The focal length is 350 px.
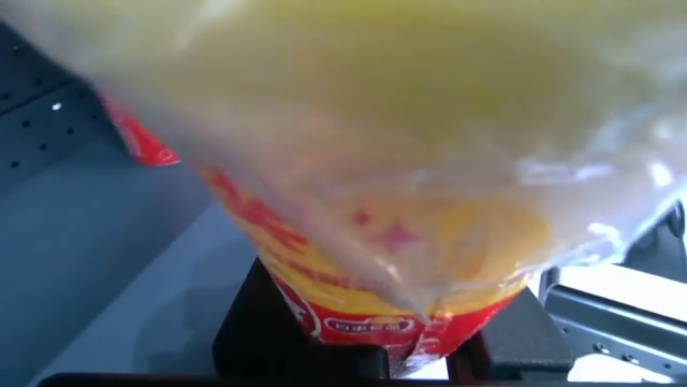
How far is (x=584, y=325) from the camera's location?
14.80 inches

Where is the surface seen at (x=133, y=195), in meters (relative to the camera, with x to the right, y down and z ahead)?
(-0.176, -0.003, 0.292)

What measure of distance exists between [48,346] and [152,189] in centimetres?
13.5

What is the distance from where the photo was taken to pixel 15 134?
274 millimetres

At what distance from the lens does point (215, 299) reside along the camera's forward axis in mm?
234

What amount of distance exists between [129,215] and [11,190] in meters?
0.097

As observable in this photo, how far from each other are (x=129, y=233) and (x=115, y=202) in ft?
0.123

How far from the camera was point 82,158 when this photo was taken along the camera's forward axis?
0.310m

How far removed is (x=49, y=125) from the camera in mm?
294

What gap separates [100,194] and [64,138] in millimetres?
71

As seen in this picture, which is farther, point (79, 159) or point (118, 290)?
point (79, 159)

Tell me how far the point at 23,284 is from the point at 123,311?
75mm

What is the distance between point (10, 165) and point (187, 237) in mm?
158

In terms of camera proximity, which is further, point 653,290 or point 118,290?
point 653,290

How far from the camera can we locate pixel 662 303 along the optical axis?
0.356 meters

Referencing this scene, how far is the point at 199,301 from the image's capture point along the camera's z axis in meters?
0.232

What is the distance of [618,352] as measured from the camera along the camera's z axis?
0.373 m

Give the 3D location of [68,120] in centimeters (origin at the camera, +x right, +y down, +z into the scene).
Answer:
(-24.3, -6.9, 30.7)

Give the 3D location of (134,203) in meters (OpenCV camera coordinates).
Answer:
(-0.172, 0.004, 0.287)

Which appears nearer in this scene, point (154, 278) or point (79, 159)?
point (154, 278)

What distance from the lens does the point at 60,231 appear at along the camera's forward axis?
261mm
